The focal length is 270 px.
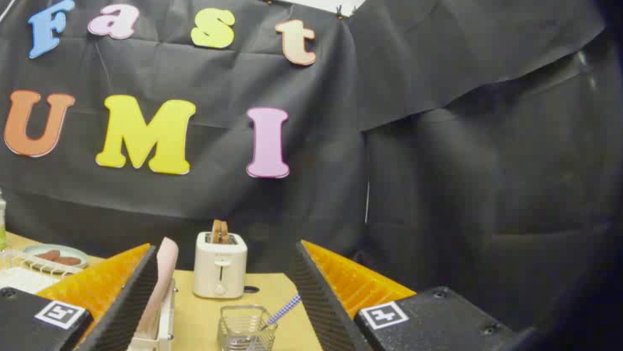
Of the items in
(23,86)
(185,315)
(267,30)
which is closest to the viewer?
(185,315)

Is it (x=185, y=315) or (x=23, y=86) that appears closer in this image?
(x=185, y=315)

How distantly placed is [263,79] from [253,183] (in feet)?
1.608

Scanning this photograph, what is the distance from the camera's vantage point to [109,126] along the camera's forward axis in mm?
759

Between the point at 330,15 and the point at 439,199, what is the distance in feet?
3.882

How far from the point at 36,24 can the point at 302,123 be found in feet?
4.476

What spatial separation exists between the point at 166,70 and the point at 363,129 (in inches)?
34.21

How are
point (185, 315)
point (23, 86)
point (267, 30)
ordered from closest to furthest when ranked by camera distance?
point (185, 315), point (23, 86), point (267, 30)

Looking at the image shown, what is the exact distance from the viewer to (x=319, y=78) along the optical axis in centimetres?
112.8

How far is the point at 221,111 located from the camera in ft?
3.149

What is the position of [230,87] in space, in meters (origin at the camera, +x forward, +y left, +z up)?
(0.983, 0.308, 0.396)

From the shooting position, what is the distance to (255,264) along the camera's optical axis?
0.947 metres

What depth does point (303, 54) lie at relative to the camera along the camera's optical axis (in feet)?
3.744

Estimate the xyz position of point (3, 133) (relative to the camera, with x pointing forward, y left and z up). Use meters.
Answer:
(0.515, 1.156, 0.137)

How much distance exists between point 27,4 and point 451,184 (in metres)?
2.039

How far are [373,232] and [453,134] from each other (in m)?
0.524

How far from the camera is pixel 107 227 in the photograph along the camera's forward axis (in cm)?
72.5

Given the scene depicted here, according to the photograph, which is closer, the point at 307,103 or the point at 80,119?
the point at 80,119

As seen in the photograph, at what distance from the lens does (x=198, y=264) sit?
1.865 feet

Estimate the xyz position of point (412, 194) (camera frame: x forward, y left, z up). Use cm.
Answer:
(89.6, -35.4, -8.5)

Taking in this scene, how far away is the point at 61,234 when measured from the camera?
0.636 m

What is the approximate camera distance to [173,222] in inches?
32.78
